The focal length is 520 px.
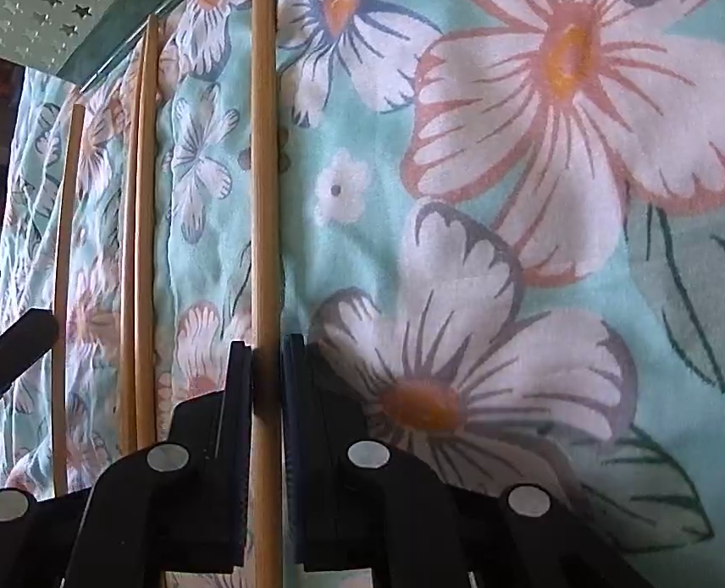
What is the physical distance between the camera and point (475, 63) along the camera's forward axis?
0.302 ft

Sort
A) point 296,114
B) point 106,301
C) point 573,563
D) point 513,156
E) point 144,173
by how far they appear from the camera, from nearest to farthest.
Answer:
1. point 573,563
2. point 513,156
3. point 296,114
4. point 144,173
5. point 106,301

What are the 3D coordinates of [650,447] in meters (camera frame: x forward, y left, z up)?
(0.069, -0.045, -0.024)

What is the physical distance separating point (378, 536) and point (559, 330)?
43mm

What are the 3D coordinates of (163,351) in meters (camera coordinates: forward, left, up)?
(0.171, 0.068, -0.021)

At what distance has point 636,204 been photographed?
7.2 centimetres

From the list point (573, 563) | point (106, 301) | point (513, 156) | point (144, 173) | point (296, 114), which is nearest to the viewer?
point (573, 563)

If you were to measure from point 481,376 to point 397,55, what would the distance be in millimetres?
69

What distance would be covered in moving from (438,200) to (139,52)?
174 millimetres

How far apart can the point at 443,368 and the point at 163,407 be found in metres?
0.113

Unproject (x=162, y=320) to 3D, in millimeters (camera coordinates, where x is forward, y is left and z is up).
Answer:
(172, 69, -10)

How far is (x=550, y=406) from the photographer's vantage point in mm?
82

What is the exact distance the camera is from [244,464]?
0.280 ft

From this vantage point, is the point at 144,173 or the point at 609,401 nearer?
the point at 609,401

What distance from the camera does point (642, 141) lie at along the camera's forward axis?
0.071 m

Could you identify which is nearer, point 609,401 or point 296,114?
point 609,401

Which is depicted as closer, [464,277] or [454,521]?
[454,521]

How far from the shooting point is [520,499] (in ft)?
0.245

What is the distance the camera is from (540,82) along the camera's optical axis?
0.272 feet

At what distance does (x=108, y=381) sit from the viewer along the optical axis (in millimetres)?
202

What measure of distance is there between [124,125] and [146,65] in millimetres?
36

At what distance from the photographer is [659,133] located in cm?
6.9

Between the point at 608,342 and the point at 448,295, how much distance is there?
3.3cm
